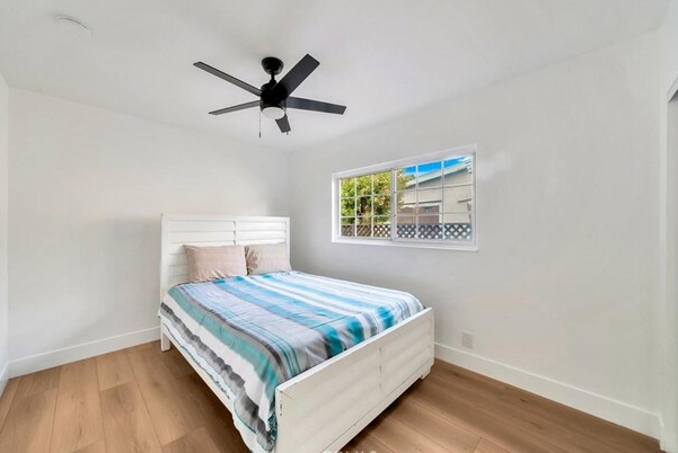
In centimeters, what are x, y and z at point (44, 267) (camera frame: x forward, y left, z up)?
(231, 259, -36)

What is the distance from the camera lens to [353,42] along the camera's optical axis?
1.71 m

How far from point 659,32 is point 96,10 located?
3.16 metres

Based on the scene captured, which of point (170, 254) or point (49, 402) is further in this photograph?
point (170, 254)

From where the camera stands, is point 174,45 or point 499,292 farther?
point 499,292

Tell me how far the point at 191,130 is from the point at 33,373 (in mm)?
2699

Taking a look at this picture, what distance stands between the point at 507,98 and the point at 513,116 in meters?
0.16

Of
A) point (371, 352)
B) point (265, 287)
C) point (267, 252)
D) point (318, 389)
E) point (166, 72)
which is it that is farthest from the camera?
point (267, 252)

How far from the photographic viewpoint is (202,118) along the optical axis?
9.47 ft

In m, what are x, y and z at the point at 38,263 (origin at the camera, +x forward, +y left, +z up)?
(2.29, 2.61, -0.32)

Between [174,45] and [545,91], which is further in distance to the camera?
[545,91]

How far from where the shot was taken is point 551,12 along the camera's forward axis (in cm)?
151

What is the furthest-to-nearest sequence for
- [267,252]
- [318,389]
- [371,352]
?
[267,252] → [371,352] → [318,389]

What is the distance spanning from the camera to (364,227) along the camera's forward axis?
11.1 ft

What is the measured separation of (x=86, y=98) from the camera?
7.83 ft

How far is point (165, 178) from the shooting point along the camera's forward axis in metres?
3.00

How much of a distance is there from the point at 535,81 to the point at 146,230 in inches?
149

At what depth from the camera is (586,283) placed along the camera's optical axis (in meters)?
1.87

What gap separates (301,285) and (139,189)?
201 cm

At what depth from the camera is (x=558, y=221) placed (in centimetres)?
198

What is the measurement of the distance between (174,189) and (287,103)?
2.00 meters

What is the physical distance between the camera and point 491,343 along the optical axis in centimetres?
227

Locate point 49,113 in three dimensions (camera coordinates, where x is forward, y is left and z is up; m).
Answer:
(2.33, 2.57, 1.00)
